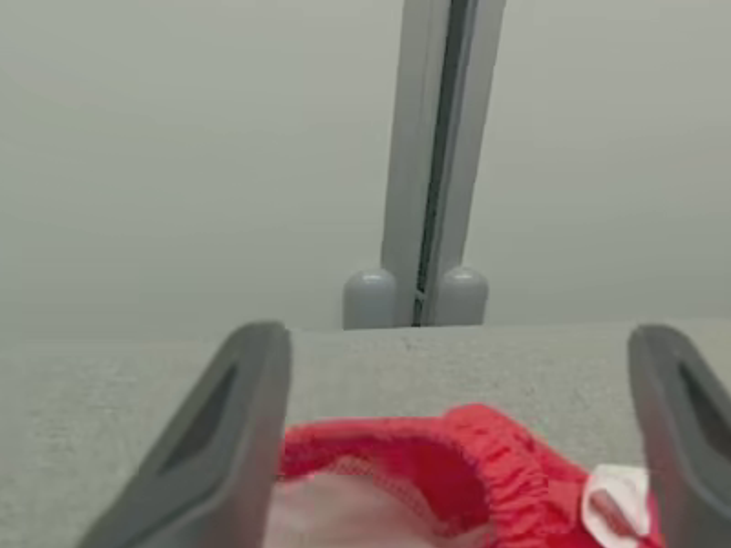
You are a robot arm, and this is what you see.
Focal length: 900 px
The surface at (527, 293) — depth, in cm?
Approximately 70.3 cm.

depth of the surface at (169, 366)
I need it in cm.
I'd estimate 35.7 cm.

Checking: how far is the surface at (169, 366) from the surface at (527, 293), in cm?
Close to 40.2 cm.

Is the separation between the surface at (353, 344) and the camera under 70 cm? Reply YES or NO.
YES

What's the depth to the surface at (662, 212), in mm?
About 676 mm.

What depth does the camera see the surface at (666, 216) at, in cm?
The surface at (666, 216) sits about 67.8 cm away.

